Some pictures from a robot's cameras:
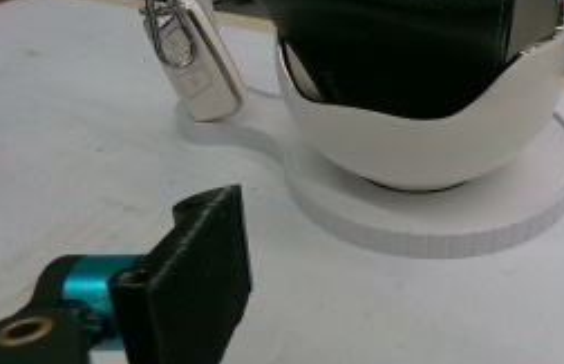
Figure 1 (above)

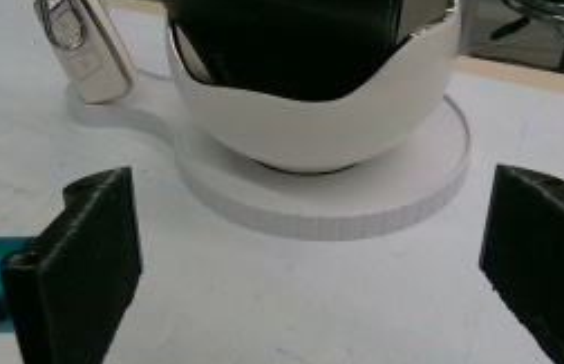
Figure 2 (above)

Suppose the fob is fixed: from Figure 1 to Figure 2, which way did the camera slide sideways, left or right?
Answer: right
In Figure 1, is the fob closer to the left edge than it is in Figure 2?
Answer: no
